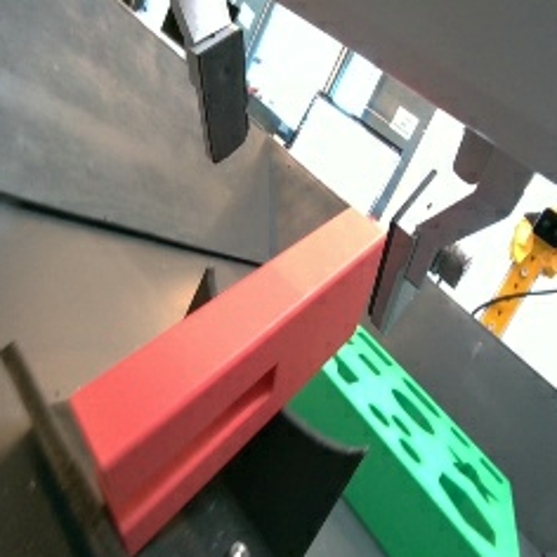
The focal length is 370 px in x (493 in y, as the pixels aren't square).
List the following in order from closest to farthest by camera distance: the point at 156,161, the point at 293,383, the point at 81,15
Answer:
the point at 293,383, the point at 81,15, the point at 156,161

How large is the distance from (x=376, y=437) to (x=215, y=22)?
23.8cm

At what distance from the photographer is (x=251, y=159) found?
64.5 cm

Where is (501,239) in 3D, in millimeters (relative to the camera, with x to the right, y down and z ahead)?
(969, -127, 1583)

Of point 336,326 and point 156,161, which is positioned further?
point 156,161

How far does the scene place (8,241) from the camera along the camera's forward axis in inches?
10.11

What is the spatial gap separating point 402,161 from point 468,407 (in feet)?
7.535

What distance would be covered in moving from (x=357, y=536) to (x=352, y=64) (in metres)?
3.715

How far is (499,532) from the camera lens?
0.938ft

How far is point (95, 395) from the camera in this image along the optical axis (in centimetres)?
11.7

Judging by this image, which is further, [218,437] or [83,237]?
[83,237]

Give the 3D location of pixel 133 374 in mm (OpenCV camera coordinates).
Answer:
(-48, 24, 123)

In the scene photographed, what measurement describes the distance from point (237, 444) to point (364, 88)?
144.44 inches

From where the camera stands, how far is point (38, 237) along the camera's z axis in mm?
285

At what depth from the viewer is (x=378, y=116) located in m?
3.391

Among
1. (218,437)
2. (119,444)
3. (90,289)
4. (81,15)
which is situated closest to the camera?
(119,444)

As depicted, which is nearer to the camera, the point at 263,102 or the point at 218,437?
the point at 218,437

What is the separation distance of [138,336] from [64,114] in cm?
18.4

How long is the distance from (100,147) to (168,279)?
11.9 cm

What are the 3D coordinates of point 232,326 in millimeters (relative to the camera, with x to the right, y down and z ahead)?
(-17, 14, 141)

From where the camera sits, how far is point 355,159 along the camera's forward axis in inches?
108.66

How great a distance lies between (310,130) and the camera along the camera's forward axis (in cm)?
291.5

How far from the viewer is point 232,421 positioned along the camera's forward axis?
0.164m
